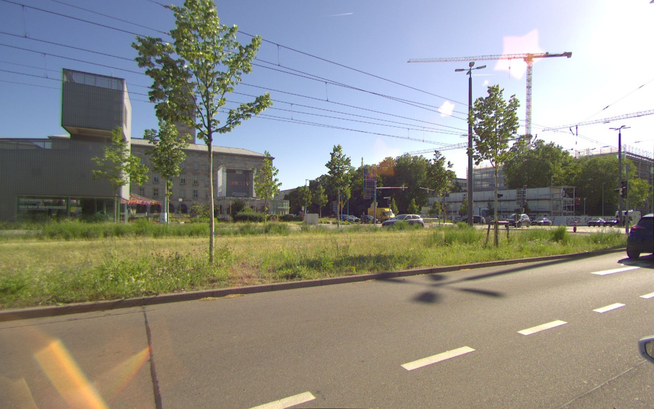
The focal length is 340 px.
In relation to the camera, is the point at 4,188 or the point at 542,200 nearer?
the point at 4,188

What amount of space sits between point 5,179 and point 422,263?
35343 millimetres

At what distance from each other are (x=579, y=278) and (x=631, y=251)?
672 cm

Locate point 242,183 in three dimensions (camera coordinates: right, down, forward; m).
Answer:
(-13.89, -3.55, 53.20)

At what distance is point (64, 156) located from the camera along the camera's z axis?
97.2 feet

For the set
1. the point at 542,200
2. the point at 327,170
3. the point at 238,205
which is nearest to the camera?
the point at 327,170

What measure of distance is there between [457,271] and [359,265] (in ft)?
7.57

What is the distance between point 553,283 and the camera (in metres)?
6.93

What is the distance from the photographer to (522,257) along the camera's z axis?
33.0 ft

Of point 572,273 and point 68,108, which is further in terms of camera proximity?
point 68,108

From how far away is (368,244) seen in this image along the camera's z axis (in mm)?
12022

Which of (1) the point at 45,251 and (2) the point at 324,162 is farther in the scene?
(2) the point at 324,162

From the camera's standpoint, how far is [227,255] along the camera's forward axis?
7.54 metres

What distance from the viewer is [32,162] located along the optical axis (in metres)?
28.6

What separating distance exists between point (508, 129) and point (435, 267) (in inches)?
260

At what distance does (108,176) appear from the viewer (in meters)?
26.5

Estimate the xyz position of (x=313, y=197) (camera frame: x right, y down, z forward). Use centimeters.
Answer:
(-268, -151, 5636)

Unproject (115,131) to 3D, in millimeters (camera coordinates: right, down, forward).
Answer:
(-17724, -6011, 27773)

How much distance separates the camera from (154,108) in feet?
21.9

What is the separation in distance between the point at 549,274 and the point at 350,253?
16.2 feet

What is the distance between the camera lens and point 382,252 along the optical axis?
985cm

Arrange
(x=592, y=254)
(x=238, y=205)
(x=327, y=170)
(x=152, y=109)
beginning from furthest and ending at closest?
(x=238, y=205)
(x=327, y=170)
(x=592, y=254)
(x=152, y=109)

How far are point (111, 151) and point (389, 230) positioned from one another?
23.5 m
